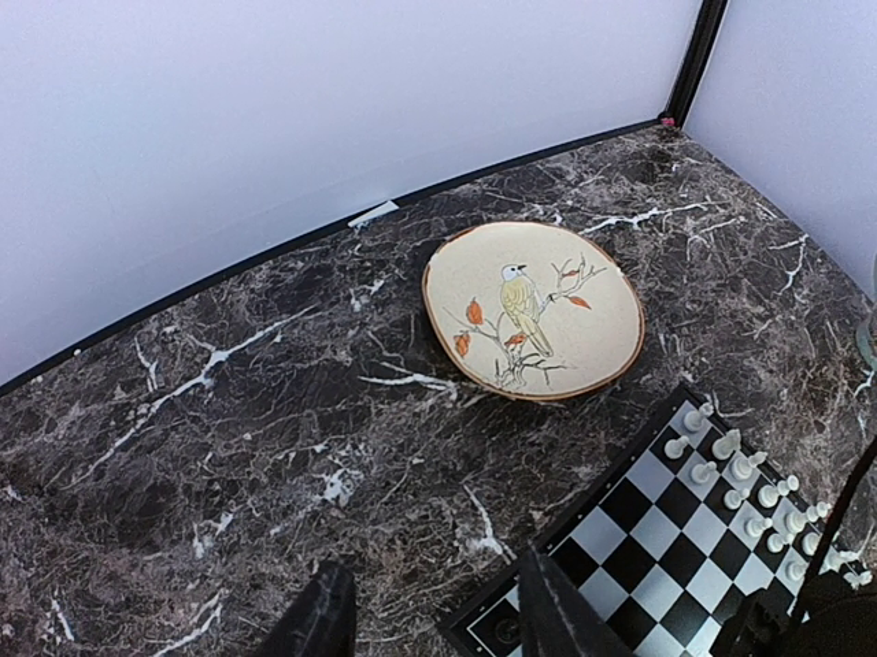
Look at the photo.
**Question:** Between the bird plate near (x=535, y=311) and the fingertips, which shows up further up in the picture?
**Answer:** The bird plate near (x=535, y=311) is further up in the picture.

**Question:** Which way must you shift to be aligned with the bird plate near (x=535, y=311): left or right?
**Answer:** Right for the bird plate near (x=535, y=311).

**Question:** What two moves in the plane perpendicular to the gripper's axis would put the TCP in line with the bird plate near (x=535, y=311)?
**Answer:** Move the gripper 3.6 inches right and 2.6 inches down.

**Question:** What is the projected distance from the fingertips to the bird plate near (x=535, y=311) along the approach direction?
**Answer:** 12.7 inches.

